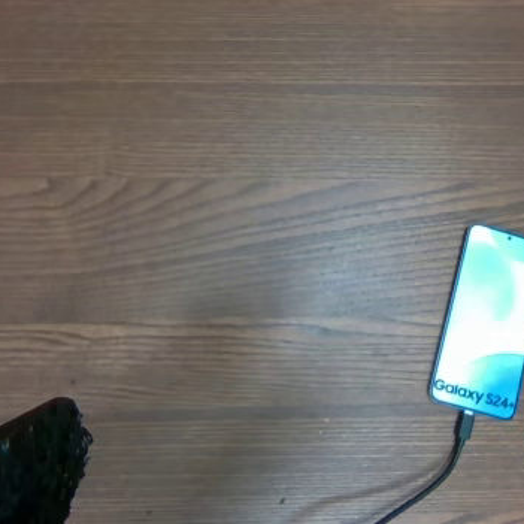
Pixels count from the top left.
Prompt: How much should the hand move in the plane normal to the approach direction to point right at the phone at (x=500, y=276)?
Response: 0.157 meters right, 0.130 meters down

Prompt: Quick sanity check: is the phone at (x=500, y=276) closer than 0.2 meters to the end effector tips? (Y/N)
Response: N

